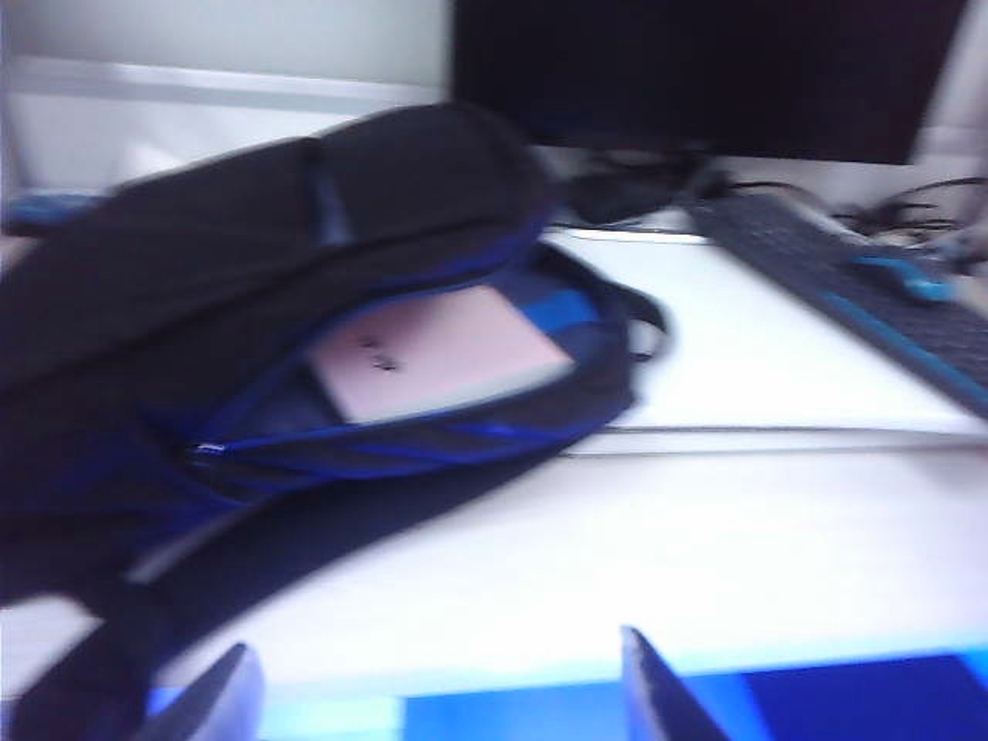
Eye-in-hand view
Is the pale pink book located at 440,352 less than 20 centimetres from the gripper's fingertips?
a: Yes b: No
b
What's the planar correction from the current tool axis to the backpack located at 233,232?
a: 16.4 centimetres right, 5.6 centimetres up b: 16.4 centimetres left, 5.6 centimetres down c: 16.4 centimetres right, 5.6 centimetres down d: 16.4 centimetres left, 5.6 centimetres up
b
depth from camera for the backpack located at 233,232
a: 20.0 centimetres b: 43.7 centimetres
b
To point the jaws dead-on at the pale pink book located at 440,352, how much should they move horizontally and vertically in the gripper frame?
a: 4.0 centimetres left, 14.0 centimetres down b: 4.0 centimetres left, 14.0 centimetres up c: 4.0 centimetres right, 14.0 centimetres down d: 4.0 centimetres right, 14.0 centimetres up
a
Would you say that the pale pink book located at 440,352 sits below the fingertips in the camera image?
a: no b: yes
a
